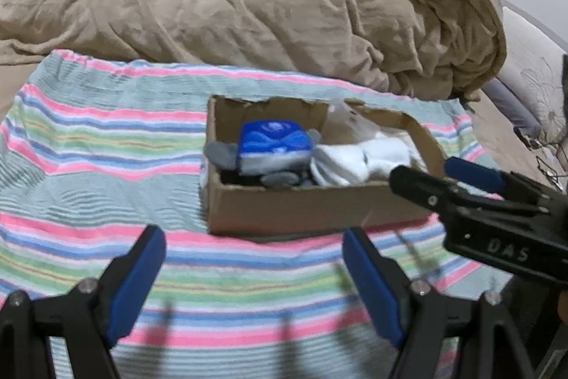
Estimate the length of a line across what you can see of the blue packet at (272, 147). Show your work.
True size ≈ 5.9 cm
Edges: (237, 149), (313, 145)
Size in the image = sqrt((313 - 237)^2 + (149 - 145)^2) = 76 px
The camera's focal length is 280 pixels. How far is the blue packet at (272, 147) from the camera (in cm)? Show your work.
Depth = focal length * true size / size in the image = 280 * 5.9 / 76 = 21.7 cm
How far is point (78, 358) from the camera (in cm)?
4.5
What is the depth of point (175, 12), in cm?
40.4
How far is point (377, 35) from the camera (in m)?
0.43
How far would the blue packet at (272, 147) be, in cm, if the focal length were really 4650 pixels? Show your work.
Depth = focal length * true size / size in the image = 4650 * 5.9 / 76 = 361.0 cm
